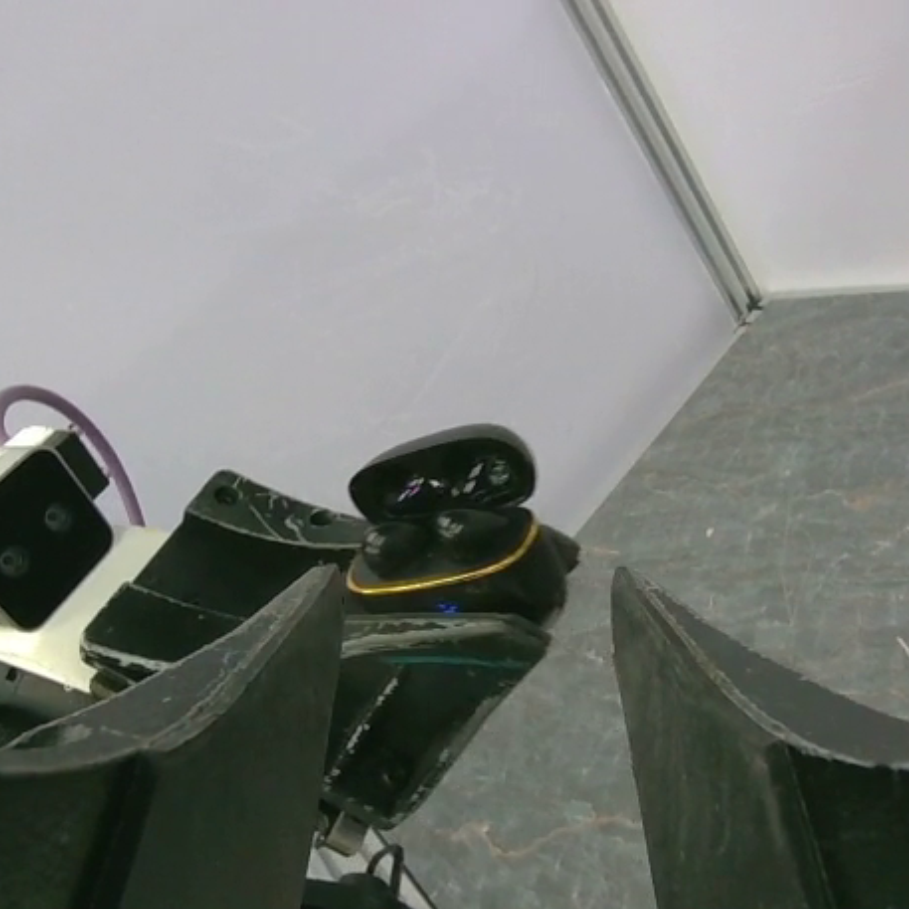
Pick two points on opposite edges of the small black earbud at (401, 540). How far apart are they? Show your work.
Physical size ≈ 1.7 cm
Edges: (365, 558), (424, 529)
Size in the image = √((424 − 365)² + (558 − 529)²) = 66 px
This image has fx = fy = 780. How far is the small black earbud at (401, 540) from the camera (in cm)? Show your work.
Depth = focal length × physical size / size in the image = 780 × 1.7 / 66 = 20.1 cm
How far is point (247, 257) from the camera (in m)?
0.67
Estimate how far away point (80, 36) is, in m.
0.58
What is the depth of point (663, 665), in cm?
10.7
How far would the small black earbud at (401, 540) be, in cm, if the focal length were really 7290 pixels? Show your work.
Depth = focal length × physical size / size in the image = 7290 × 1.7 / 66 = 187.8 cm
